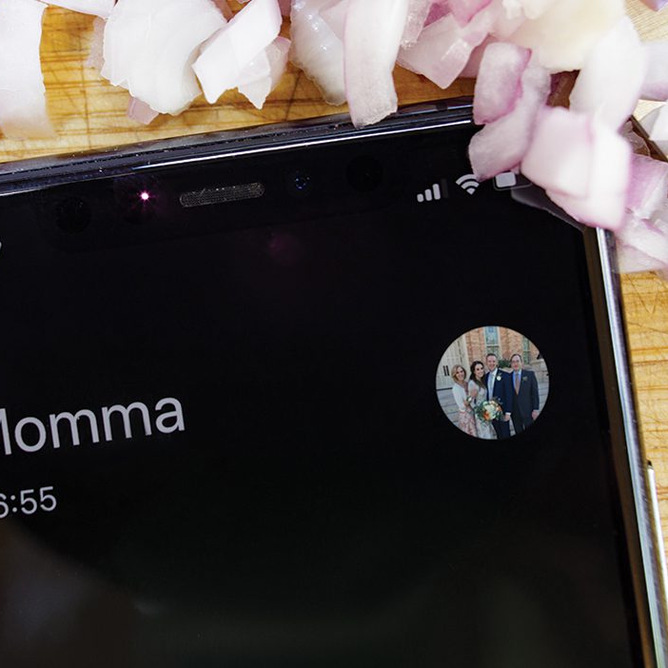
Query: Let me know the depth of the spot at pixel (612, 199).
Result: The range from the camera to the spot at pixel (612, 199) is 122 mm.
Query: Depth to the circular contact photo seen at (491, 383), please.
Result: The distance between the lens and the circular contact photo seen at (491, 383) is 128 mm.
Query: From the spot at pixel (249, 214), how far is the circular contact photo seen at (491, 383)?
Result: The actual distance between the spot at pixel (249, 214) and the circular contact photo seen at (491, 383) is close to 28 mm.
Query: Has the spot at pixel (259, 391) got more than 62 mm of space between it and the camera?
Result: yes
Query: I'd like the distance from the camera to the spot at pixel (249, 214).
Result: In camera coordinates, the spot at pixel (249, 214) has a depth of 128 mm.
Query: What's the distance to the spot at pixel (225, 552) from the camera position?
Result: Relative to the camera, the spot at pixel (225, 552) sits at a depth of 128 mm.
